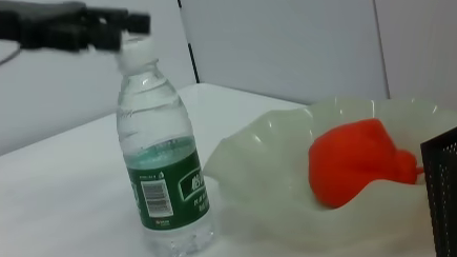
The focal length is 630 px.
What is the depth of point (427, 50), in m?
0.622
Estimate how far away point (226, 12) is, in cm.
90.0
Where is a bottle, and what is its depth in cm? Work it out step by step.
Pixel: (157, 137)
Edges: (131, 39), (187, 255)
Apparent size = sqrt((187 - 131)^2 + (255 - 39)^2) = 223 px
Physical size ≈ 17.9 cm
Distance = focal length * physical size / apparent size = 630 * 17.9 / 223 = 50.6 cm
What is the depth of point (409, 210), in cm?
44.8
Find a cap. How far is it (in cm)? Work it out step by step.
Pixel: (138, 54)
Edges: (117, 59), (153, 48)
Apparent size = sqrt((153 - 117)^2 + (59 - 48)^2) = 38 px
Physical size ≈ 2.9 cm
Distance = focal length * physical size / apparent size = 630 * 2.9 / 38 = 48.1 cm
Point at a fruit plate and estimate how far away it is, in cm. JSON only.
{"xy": [256, 164], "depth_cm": 58.7}
